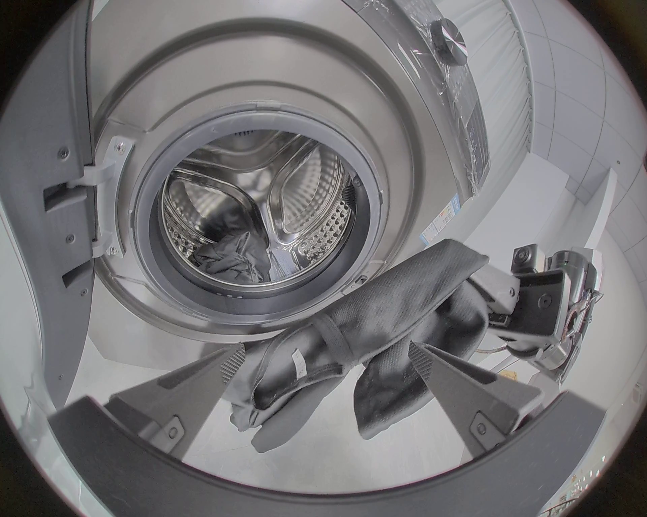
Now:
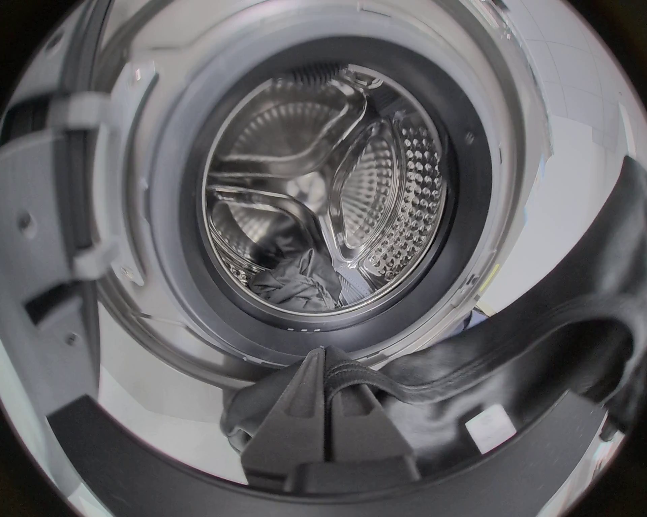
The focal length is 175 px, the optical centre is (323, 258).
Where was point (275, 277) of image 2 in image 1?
[216, 251]
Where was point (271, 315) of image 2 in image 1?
[205, 283]
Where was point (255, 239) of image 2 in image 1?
[205, 213]
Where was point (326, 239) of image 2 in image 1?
[266, 224]
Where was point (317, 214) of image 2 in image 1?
[260, 202]
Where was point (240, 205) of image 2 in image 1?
[194, 185]
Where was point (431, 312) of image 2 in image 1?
[321, 298]
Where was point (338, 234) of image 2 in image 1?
[277, 221]
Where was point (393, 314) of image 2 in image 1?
[297, 294]
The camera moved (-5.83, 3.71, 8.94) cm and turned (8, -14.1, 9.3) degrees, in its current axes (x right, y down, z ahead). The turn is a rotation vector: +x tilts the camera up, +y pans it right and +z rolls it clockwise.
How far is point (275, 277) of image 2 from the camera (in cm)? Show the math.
In image 1: (216, 251)
Lens distortion: too large to triangulate
Depth by eye ≈ 35.8 cm
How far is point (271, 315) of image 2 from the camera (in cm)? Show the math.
In image 1: (205, 283)
Lens distortion: too large to triangulate
Depth by eye ≈ 21.3 cm
